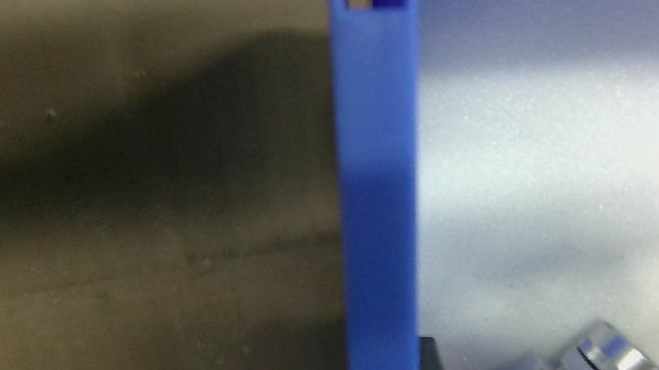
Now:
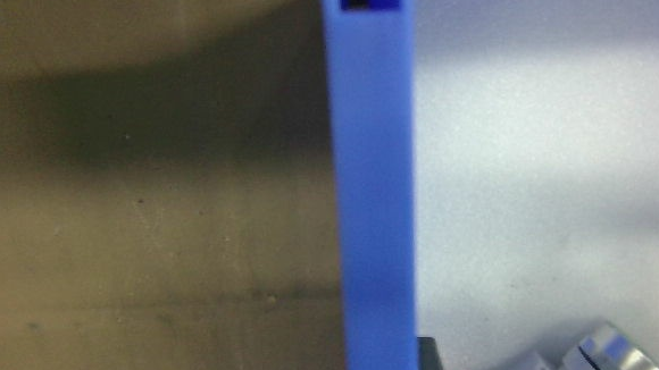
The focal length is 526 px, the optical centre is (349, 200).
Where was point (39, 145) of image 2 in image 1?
out of view
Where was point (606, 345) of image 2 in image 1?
moved
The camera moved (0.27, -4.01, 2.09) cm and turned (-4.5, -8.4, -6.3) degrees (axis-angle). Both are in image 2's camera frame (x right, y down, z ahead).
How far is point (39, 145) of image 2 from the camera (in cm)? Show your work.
In image 1: out of view, so can't triangulate
Depth ≈ 20.6 cm
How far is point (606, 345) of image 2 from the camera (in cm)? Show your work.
In image 1: it moved, so can't triangulate
Depth ≈ 23.4 cm
